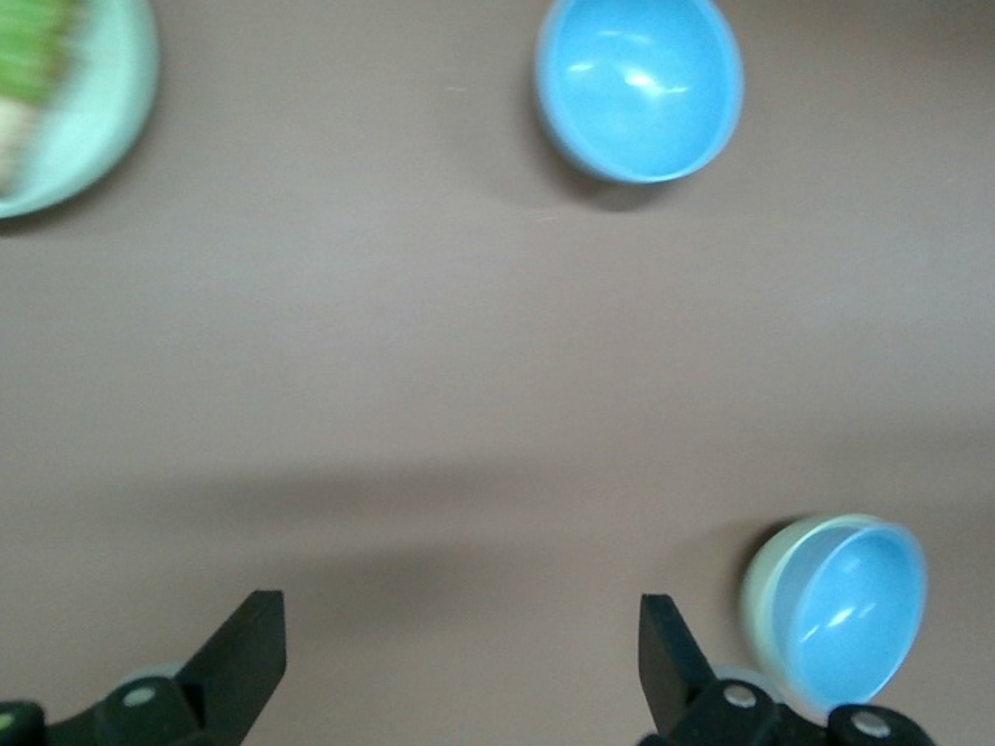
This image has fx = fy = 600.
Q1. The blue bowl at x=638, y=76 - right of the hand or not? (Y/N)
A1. Y

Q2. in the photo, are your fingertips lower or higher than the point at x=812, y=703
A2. Higher.

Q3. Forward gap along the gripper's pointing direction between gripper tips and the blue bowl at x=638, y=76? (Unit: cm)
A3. 27.2 centimetres.

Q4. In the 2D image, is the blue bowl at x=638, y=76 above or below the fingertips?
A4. Above.

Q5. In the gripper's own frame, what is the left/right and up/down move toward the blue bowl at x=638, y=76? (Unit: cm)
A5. Right by 10.4 centimetres / up by 24.9 centimetres.

